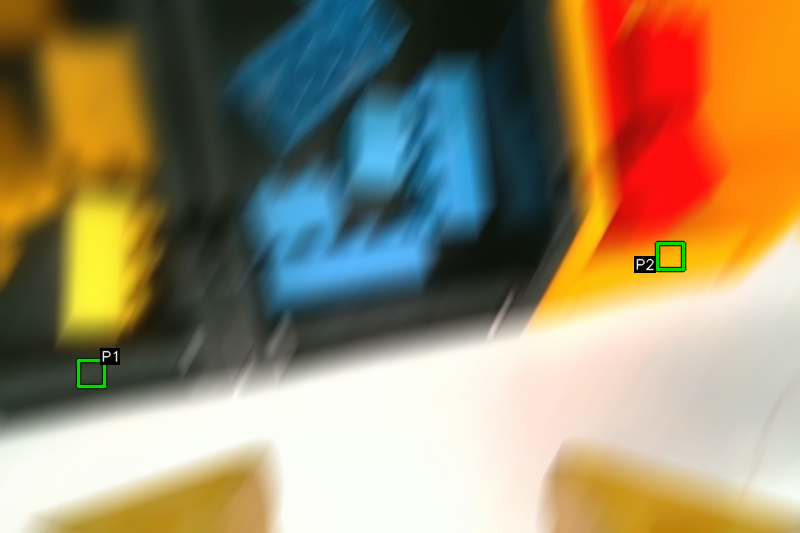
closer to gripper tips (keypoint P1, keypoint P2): Keypoint P1
